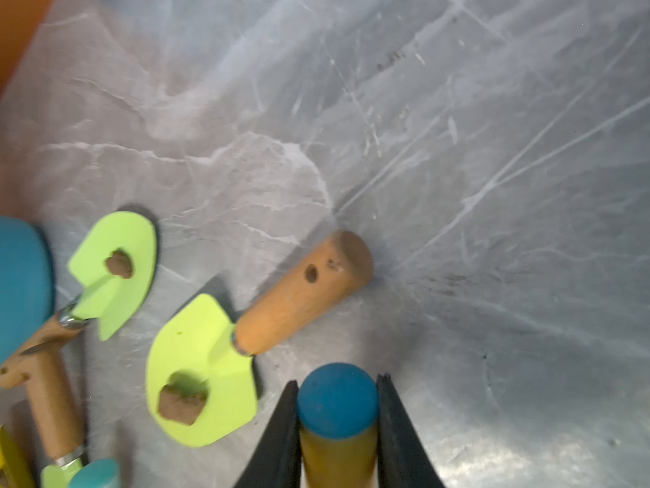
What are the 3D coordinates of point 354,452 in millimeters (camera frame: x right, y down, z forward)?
(8, 49, 70)

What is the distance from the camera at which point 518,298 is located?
0.103 meters

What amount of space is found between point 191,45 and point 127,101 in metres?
0.080

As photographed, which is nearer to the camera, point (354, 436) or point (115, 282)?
point (354, 436)

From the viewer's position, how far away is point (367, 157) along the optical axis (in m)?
0.134

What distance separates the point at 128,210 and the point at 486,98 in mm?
256

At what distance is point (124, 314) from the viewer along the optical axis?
218 mm

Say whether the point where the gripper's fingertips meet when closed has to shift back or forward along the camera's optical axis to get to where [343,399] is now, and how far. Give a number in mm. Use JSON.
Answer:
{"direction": "back", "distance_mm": 21}

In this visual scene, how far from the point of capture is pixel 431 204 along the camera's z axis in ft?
0.391

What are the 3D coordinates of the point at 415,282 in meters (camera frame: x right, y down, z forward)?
(0.041, 0.016, 0.121)

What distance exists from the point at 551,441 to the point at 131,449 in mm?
264

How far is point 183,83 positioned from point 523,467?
0.277 meters

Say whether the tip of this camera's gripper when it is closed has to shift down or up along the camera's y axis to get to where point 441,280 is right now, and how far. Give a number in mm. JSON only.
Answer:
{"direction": "up", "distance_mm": 34}

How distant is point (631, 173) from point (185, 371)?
23.9cm

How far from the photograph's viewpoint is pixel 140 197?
22.1cm

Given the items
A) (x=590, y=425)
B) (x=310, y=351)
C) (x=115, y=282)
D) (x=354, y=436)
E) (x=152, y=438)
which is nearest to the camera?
(x=354, y=436)

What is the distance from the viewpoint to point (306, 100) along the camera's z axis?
0.152 meters

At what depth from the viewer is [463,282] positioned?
0.112m

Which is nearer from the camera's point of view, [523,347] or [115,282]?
[523,347]

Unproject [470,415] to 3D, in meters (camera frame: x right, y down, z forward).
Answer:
(0.060, 0.065, 0.110)

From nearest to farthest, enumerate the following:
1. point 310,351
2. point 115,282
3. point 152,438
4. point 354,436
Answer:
point 354,436 < point 310,351 < point 152,438 < point 115,282

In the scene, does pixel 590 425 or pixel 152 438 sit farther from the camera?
pixel 152 438

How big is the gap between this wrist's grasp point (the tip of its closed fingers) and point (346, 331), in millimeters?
42

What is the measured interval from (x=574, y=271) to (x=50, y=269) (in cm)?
40.6

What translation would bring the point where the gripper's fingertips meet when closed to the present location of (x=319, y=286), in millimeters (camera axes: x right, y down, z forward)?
(-8, -34, 7)

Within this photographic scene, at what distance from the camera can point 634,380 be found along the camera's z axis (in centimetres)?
8.7

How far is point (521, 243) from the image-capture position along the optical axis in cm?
10.3
